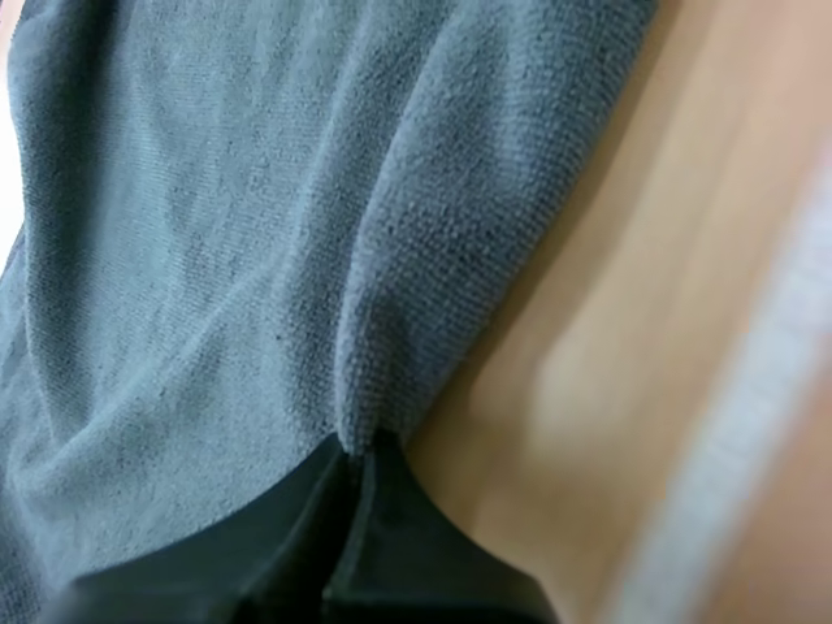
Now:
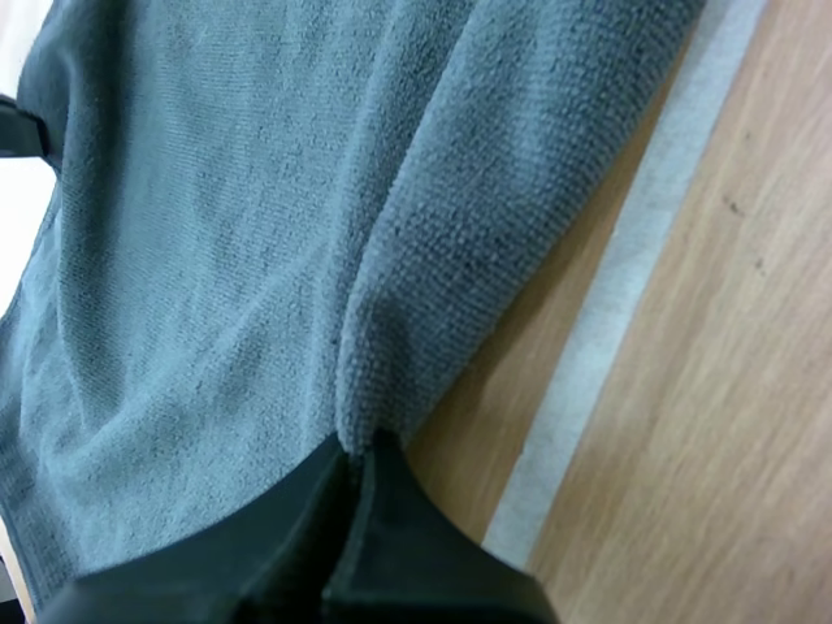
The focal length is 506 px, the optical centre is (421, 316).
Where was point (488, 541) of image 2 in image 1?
out of view
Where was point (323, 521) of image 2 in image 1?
on the gripper
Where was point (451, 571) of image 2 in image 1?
on the gripper
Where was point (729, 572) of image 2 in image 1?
out of view
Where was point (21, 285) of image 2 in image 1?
out of view
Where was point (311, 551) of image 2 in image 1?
on the gripper
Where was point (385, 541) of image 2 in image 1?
on the gripper
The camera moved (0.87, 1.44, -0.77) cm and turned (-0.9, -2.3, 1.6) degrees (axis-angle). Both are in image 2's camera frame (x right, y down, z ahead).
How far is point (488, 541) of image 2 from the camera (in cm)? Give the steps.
Same point in image 1: out of view, so can't triangulate
Depth by eye ≈ 12.5 cm
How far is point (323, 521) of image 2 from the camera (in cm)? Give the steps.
Same point in image 1: it moves with the camera, so can't triangulate
Depth by eye ≈ 7.9 cm
